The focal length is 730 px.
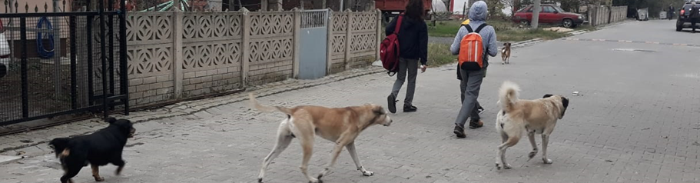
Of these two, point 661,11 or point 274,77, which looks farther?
point 661,11

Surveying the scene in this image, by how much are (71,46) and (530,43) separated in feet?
70.9

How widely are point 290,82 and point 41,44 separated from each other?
5352 millimetres

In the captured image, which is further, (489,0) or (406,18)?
(489,0)

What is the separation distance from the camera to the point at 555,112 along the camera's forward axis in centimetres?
701

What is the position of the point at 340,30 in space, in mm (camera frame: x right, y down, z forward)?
(-194, -1181, 14026)

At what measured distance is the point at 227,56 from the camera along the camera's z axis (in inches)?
420

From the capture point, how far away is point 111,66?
8259 millimetres

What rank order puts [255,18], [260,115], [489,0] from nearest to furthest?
[260,115] → [255,18] → [489,0]

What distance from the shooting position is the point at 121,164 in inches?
230

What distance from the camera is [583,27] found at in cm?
4267

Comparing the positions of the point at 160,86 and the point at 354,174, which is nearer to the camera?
the point at 354,174

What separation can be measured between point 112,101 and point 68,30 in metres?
1.05

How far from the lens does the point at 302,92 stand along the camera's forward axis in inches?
455

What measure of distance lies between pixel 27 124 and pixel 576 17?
1471 inches

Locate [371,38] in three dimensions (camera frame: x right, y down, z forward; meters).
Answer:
(0.46, -1.14, 15.44)

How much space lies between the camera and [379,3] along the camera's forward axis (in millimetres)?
34308

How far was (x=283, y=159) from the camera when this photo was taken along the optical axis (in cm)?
691

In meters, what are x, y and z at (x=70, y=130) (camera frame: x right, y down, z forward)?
(-2.99, 0.41, 7.68)

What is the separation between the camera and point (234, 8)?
25.0m

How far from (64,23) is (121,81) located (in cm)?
112

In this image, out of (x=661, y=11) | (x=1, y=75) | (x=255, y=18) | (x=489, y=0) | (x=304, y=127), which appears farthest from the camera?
(x=661, y=11)

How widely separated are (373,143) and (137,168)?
2.59 meters
